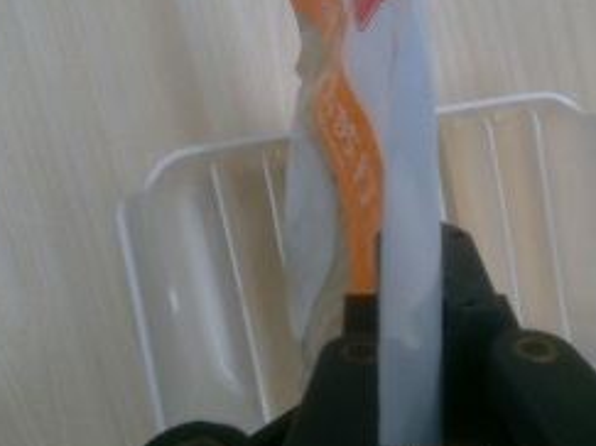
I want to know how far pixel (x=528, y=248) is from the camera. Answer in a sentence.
The distance from the camera to pixel (x=528, y=248) is 26.0cm.
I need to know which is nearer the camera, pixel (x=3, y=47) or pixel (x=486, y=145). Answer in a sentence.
Of pixel (x=3, y=47) and pixel (x=486, y=145), nearest the camera position is pixel (x=486, y=145).
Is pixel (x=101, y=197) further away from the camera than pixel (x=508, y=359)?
yes
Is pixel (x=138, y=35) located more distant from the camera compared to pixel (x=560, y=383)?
yes
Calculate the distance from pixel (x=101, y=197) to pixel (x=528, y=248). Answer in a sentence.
The distance from pixel (x=101, y=197) to pixel (x=528, y=248) is 22.9cm.
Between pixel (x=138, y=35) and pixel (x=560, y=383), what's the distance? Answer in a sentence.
The vector from pixel (x=138, y=35) to pixel (x=560, y=383) has a length of 29.4cm.
